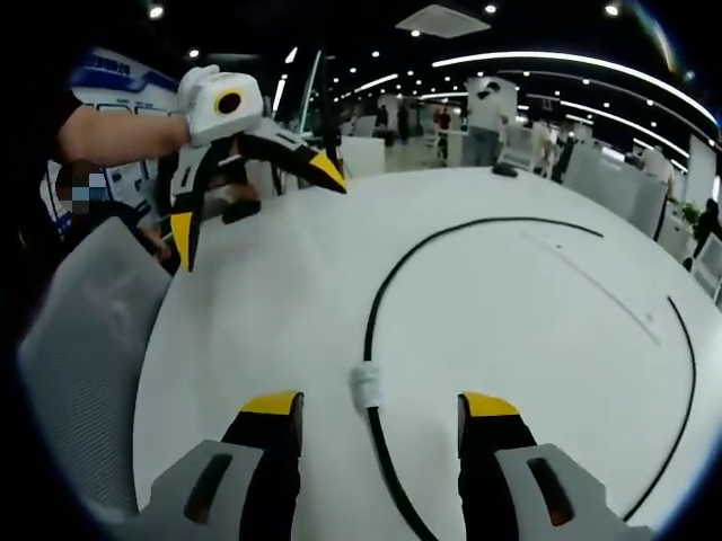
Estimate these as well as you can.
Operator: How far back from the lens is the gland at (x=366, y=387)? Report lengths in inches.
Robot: 6.2in.
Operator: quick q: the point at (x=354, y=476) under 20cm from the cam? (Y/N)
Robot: Y.
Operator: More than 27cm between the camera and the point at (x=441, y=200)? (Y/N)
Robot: Y.
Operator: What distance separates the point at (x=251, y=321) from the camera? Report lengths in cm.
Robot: 21.9cm.
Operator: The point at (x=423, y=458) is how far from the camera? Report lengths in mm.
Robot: 115mm.
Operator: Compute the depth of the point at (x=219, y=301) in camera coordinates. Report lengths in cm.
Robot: 24.7cm.
